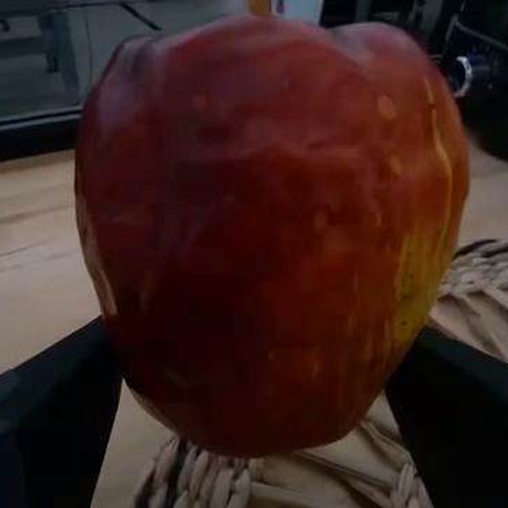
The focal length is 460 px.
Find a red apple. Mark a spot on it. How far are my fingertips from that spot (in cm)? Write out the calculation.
Where the fingertips would meet: pixel (257, 337), depth ~ 11.0 cm
Red apple: pixel (270, 225), depth ~ 6.1 cm
Ahead = object depth - fingertip depth = 6.1 - 11.0 = -4.9 cm
Right of the fingertips ~ -0.3 cm
Down from the fingertips ~ -2.3 cm
Distance = sqrt(ahead**2 + right**2 + down**2) = sqrt((-4.9)**2 + (-0.3)**2 + (-2.3)**2) = 5.4 cm
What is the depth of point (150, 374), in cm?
7.7
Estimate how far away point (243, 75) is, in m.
0.062
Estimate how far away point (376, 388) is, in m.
0.078
